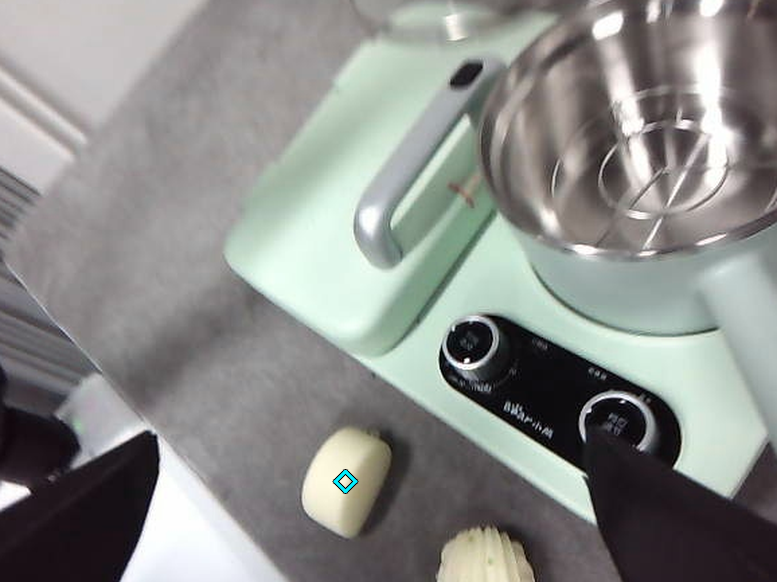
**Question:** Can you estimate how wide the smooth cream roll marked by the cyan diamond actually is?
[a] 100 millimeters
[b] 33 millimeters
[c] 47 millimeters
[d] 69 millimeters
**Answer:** c

